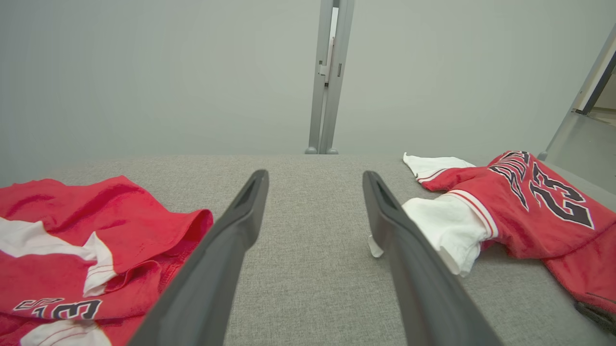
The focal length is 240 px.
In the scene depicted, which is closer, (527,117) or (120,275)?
(120,275)

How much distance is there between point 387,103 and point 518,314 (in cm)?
63.1

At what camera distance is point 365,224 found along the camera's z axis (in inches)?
11.04

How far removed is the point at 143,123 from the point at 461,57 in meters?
0.953

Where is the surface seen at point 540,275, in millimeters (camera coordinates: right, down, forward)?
(249, 117, 239)

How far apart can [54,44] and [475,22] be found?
1101 mm

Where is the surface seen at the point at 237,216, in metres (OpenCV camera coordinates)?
(-0.024, 0.017, 0.078)

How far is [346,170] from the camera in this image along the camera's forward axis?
0.399m

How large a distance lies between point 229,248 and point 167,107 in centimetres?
70.6

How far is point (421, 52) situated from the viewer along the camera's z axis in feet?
2.205

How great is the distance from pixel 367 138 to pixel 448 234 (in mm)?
608

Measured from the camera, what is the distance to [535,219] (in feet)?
0.873

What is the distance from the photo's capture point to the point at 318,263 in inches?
9.06

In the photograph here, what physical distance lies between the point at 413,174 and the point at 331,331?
298 millimetres

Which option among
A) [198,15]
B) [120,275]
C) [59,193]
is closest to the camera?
[120,275]

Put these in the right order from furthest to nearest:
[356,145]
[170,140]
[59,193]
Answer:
[356,145]
[170,140]
[59,193]

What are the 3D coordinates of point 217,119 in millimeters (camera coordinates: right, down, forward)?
(-264, -137, 683)

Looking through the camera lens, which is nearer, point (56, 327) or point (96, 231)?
point (56, 327)

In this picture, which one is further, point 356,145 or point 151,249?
point 356,145

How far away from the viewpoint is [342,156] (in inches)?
17.61

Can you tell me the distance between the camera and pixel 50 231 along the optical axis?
21.1cm

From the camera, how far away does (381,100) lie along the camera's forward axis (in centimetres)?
72.6

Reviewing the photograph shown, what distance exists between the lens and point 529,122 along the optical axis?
867 millimetres
